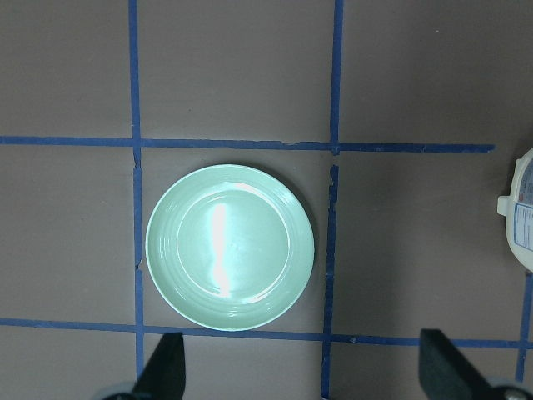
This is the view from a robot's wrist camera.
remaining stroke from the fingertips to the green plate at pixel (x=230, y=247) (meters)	0.316
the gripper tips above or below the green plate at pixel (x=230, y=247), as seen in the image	below
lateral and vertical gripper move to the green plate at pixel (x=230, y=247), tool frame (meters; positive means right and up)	[-0.060, -0.033]
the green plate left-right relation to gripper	left
